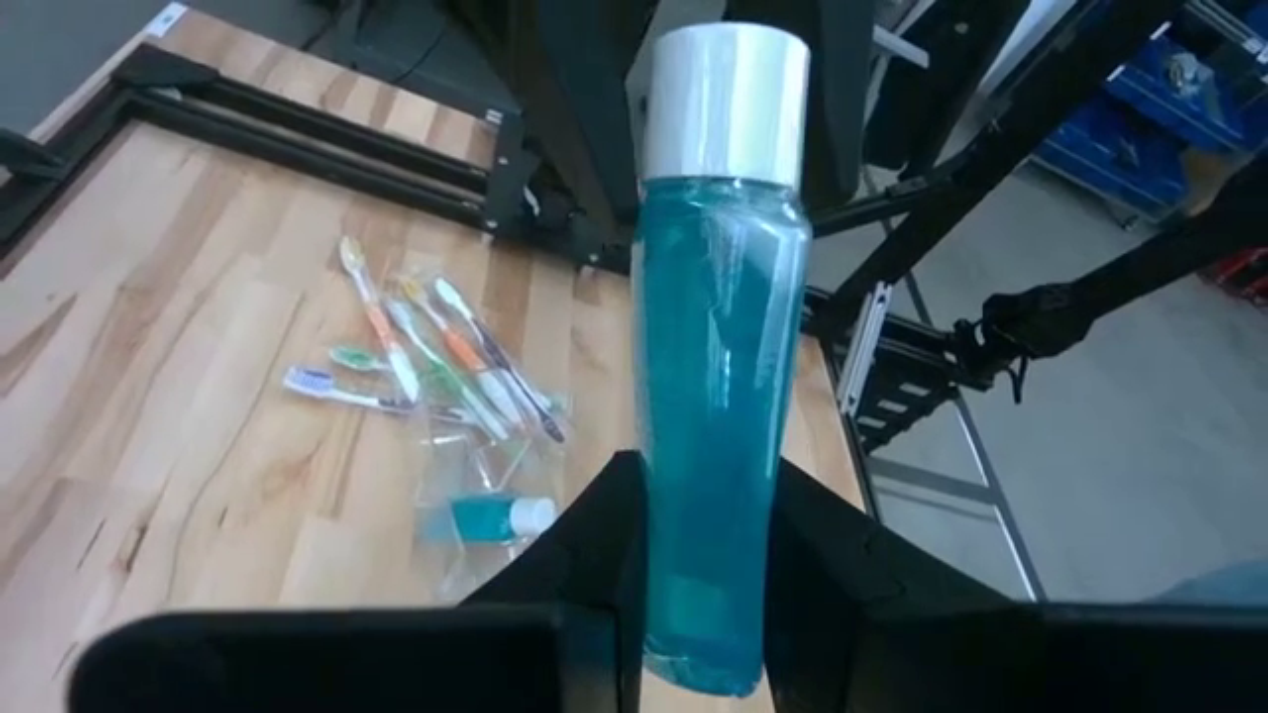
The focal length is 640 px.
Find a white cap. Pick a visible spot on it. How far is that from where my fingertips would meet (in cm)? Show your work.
Where the fingertips would meet: pixel (697, 475), depth ~ 11.0 cm
White cap: pixel (728, 66), depth ~ 7.9 cm
Ahead = object depth - fingertip depth = 7.9 - 11.0 = -3.1 cm
Right of the fingertips ~ 0.1 cm
Down from the fingertips ~ -5.5 cm
Total distance = sqrt(ahead**2 + right**2 + down**2) = sqrt((-3.1)**2 + 0.1**2 + (-5.5)**2) = 6.3 cm
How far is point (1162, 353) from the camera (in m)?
3.477
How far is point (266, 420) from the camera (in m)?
0.437
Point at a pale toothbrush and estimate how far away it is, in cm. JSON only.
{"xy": [349, 248], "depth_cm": 55.1}
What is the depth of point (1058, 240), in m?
3.920
